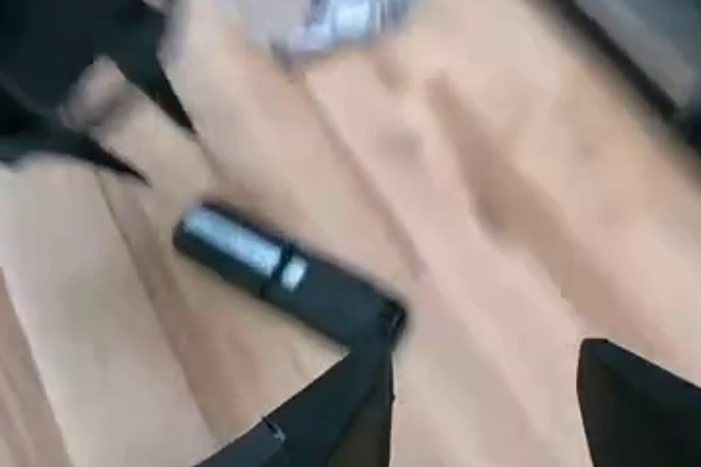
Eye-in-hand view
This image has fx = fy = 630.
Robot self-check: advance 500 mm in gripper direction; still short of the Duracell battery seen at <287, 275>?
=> Nope.
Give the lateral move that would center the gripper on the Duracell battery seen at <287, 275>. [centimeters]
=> Left 9.3 cm.
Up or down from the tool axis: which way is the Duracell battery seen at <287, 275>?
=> Down.
